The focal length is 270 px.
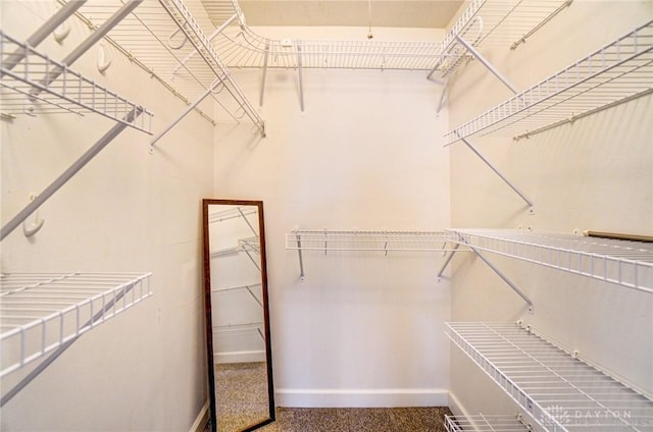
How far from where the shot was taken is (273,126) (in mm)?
1851

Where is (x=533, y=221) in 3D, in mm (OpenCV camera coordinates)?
(903, 25, 1163)

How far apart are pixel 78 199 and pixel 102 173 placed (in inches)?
5.2

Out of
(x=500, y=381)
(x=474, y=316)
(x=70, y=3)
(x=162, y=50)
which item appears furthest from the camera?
(x=474, y=316)

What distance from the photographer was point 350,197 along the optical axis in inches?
72.7

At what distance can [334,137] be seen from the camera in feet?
6.07

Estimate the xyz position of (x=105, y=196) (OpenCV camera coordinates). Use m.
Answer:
(-0.77, -0.07, 0.93)

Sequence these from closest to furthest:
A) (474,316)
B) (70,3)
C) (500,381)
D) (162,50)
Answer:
(70,3)
(500,381)
(162,50)
(474,316)

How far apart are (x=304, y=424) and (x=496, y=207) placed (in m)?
1.74

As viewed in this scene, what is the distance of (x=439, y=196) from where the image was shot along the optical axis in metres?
1.86

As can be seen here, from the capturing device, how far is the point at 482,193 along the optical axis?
59.4 inches

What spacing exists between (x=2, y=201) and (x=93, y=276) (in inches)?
10.0

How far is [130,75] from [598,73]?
1.43 m

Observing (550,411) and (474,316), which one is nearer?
(550,411)

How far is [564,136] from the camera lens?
101 centimetres

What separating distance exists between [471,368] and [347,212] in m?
1.21

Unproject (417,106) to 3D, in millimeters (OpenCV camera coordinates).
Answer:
(637, -765, 1854)

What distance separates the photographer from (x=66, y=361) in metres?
0.78

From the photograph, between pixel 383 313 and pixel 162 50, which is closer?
pixel 162 50

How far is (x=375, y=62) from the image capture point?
1795mm

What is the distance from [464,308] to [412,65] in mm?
1642

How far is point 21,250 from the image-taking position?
67cm

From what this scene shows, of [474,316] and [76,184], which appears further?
[474,316]
